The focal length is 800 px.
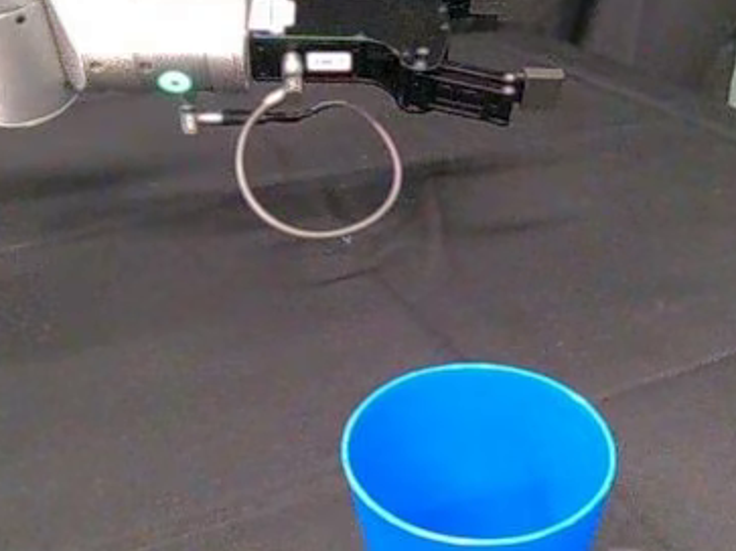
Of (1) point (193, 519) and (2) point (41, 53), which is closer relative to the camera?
(1) point (193, 519)

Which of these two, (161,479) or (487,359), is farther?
(487,359)

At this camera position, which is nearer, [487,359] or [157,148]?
[487,359]

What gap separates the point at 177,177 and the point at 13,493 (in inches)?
11.97

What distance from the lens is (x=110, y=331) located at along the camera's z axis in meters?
0.39

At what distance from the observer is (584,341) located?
14.22 inches

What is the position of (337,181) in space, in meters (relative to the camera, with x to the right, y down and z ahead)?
(-0.020, -0.062, 0.539)

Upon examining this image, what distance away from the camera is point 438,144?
0.59m

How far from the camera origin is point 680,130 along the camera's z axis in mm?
589

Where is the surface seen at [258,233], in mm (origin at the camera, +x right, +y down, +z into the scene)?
(-65, -24, 479)

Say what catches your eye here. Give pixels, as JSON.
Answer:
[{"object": "blue cup", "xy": [479, 525]}]

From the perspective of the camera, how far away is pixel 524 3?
1.421ft

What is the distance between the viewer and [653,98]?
25.89 inches

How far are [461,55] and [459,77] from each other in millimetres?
447

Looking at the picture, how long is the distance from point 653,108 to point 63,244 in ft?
1.48

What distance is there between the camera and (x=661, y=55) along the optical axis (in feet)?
2.85

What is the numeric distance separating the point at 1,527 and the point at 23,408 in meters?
0.07

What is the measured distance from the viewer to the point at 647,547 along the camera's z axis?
25.6cm
